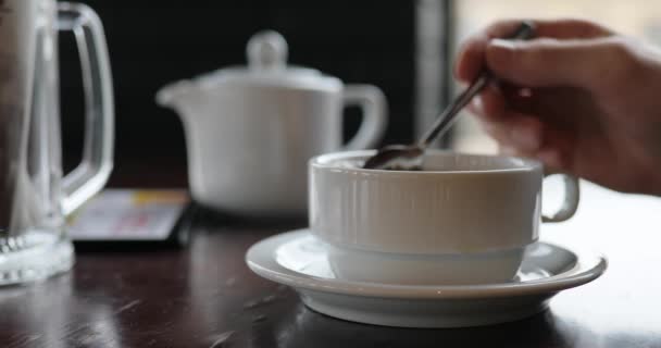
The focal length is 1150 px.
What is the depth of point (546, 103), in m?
0.709
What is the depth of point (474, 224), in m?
0.460
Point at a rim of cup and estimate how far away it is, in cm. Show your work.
Pixel: (366, 153)
Edge pixels: (310, 162), (540, 164)
Apparent size = sqrt((540 - 310)^2 + (164 - 162)^2) = 230 px
Real size ≈ 10.2 cm
Depth = focal length * real size / apparent size = 1150 * 10.2 / 230 = 51.0 cm
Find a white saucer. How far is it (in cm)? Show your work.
Pixel: (422, 301)
Edge pixels: (249, 265), (595, 278)
Apparent size = sqrt((595 - 249)^2 + (278 - 265)^2) = 346 px
Real size ≈ 13.6 cm
Depth = focal length * real size / apparent size = 1150 * 13.6 / 346 = 45.2 cm
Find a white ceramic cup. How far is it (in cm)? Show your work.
Pixel: (431, 218)
Edge pixels: (311, 220), (574, 211)
Apparent size = sqrt((574 - 311)^2 + (220 - 211)^2) = 263 px
Real size ≈ 10.7 cm
Depth = focal length * real size / apparent size = 1150 * 10.7 / 263 = 46.8 cm
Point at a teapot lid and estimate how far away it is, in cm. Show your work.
Pixel: (271, 67)
Edge pixels: (198, 78), (340, 82)
Apparent size = sqrt((340 - 198)^2 + (82 - 78)^2) = 142 px
Real size ≈ 9.5 cm
Depth = focal length * real size / apparent size = 1150 * 9.5 / 142 = 76.9 cm
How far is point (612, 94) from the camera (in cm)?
61.3
